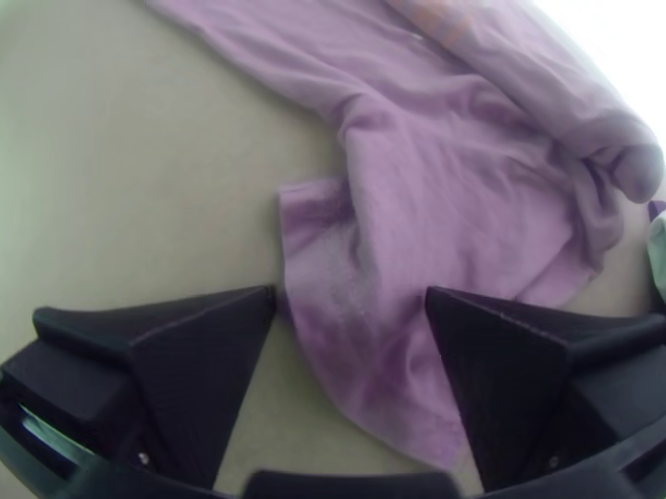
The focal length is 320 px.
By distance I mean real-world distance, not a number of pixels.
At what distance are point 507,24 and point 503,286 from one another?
18.1cm

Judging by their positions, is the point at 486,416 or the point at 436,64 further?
the point at 436,64

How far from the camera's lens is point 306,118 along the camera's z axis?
0.134 meters

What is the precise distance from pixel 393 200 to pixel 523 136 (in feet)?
0.308

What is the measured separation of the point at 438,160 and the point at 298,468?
140 mm

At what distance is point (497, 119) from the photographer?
136mm

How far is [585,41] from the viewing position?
0.224m

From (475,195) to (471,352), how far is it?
7.6 cm

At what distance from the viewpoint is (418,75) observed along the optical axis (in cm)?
14.1

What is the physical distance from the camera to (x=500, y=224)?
0.405ft

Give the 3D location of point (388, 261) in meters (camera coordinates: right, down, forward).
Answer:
(0.018, 0.004, 0.103)

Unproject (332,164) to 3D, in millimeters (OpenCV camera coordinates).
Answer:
(0, -36, 132)

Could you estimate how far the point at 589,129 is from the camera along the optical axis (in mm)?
126

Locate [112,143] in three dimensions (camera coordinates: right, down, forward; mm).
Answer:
(-104, -45, 116)

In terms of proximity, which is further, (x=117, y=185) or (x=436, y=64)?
(x=436, y=64)

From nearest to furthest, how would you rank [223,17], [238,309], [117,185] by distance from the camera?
[238,309], [117,185], [223,17]

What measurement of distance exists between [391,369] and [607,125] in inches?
6.95

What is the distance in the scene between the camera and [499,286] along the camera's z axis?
0.383 ft

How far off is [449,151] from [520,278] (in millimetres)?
63

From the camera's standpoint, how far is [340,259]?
108 mm

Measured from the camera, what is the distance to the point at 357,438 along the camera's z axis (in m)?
0.112

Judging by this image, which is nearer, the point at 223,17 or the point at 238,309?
the point at 238,309

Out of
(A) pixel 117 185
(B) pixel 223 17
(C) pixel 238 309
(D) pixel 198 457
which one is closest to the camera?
(D) pixel 198 457
